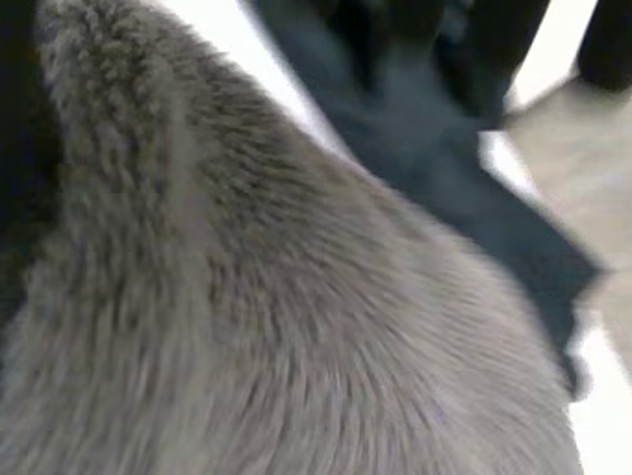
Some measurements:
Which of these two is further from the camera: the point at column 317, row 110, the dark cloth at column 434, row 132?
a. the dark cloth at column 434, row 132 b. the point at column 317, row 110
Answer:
a
